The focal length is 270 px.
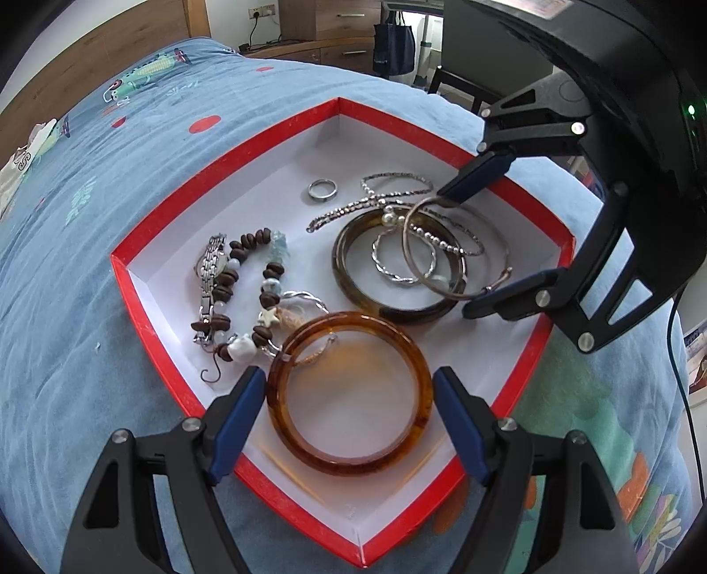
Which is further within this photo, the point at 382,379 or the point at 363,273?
the point at 363,273

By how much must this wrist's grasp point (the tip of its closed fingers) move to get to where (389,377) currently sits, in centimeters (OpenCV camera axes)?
(1.9, 0.3, -0.8)

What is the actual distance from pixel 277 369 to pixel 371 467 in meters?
0.06

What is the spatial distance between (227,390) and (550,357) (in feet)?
0.57

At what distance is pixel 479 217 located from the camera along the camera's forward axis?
0.16 metres

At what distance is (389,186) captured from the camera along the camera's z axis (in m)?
0.18

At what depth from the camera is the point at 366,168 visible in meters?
0.19

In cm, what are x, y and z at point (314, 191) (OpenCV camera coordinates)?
(-2.5, -7.4, 18.0)

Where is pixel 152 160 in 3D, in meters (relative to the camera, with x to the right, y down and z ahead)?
(-0.227, -0.157, 0.220)

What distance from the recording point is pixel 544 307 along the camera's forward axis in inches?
3.65

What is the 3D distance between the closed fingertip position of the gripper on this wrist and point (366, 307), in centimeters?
3.1

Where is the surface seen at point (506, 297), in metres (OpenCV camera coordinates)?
(0.072, 0.000, 0.110)

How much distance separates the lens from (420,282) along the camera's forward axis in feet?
0.47

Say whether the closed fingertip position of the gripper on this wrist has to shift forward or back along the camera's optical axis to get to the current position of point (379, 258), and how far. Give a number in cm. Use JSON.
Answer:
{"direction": "forward", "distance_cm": 2.1}

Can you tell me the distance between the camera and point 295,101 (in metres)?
0.26

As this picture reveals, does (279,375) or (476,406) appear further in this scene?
(279,375)

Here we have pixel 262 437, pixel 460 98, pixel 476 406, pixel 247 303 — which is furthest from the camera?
pixel 460 98

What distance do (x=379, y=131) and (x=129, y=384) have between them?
237 millimetres

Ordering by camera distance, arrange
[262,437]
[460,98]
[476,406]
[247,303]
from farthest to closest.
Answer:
[460,98] > [247,303] > [262,437] > [476,406]

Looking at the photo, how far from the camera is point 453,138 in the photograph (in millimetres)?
215

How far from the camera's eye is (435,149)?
0.16m

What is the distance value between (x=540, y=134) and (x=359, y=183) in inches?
4.95

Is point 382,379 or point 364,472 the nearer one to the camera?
point 364,472

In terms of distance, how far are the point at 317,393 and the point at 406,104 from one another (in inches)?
12.33

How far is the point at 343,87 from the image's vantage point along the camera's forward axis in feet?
0.95

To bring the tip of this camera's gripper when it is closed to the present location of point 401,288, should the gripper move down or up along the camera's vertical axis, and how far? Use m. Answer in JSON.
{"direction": "up", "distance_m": 0.039}

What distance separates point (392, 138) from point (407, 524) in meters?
0.23
